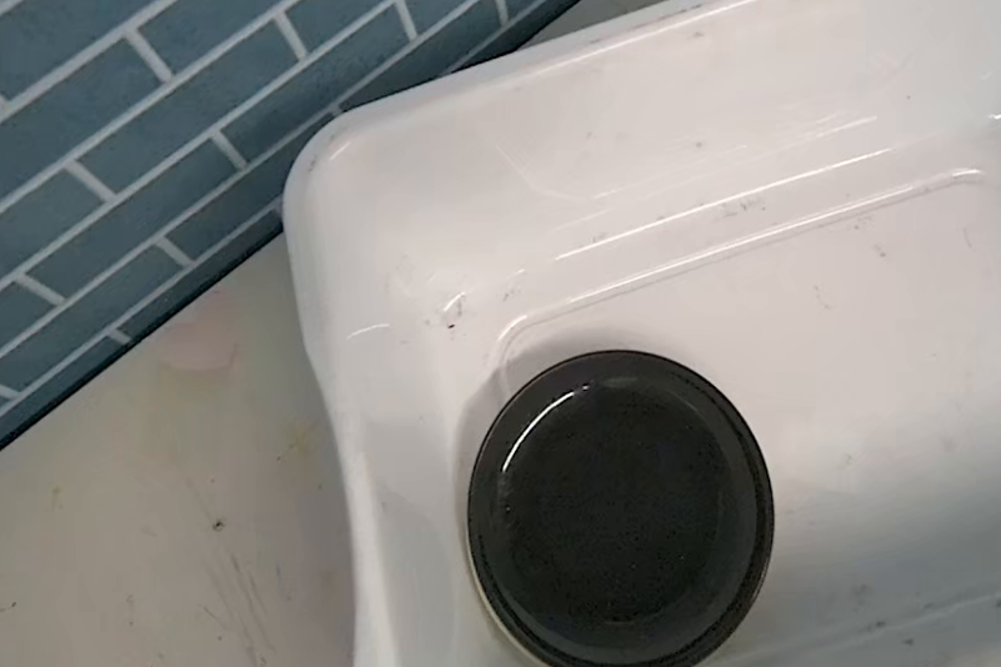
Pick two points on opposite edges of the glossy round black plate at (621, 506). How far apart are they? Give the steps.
Physical size: about 14.9 cm
Opposite edges: (469, 517), (772, 517)
Size in pixels = 772 - 469 = 303 px
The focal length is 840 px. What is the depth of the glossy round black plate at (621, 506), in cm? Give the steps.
Depth = focal length * physical size / size in pixels = 840 * 14.9 / 303 = 41.3 cm
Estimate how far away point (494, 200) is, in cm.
44.0
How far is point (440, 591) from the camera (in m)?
0.368
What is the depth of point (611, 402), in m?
0.439
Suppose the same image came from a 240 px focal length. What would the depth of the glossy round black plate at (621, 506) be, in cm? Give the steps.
Depth = focal length * physical size / size in pixels = 240 * 14.9 / 303 = 11.8 cm
